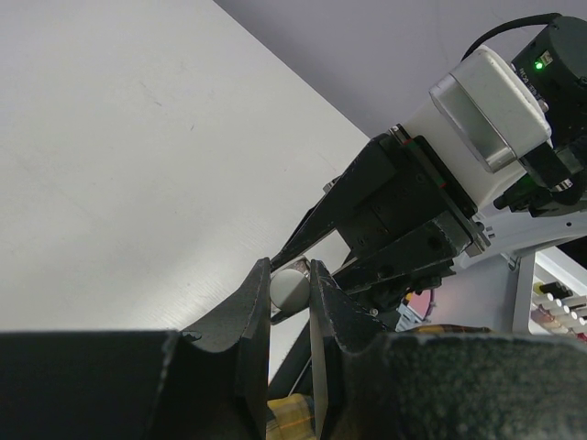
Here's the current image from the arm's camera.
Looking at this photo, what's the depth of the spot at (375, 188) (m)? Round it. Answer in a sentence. From where the picture was taken, the spot at (375, 188) is about 0.19 metres away.
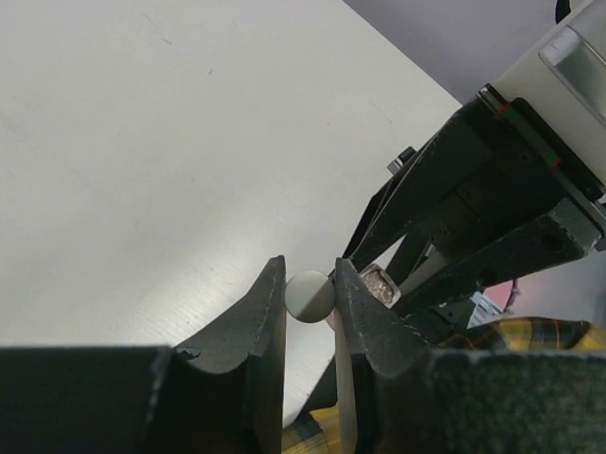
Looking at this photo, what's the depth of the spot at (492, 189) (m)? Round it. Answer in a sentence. From where the picture was taken, the spot at (492, 189) is about 0.19 metres away.
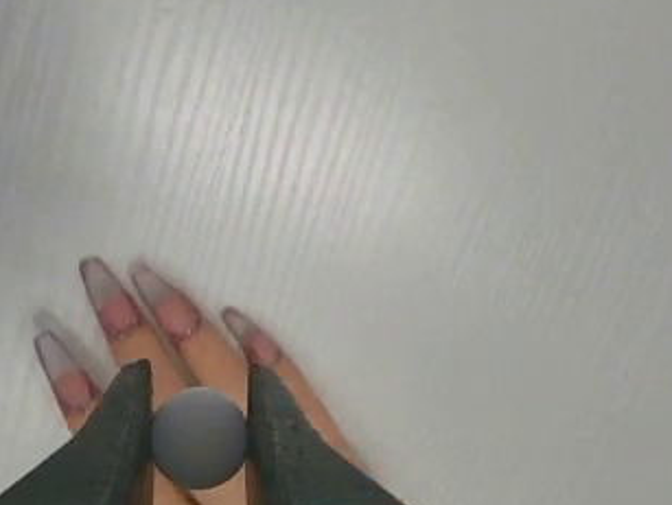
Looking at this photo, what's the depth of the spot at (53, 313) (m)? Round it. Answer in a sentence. From where the picture was taken, the spot at (53, 313) is about 0.23 metres away.
